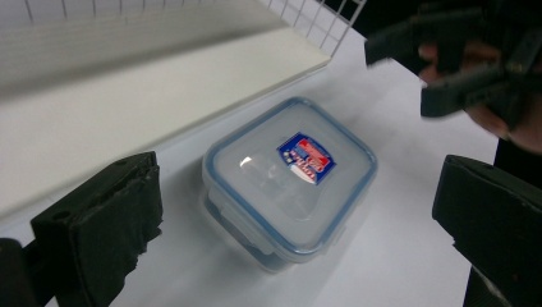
Please work out how wide the container is. Tell me briefly. Answer: Best guess: 0.093m.
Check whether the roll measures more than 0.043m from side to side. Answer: No roll in view, so I can't say.
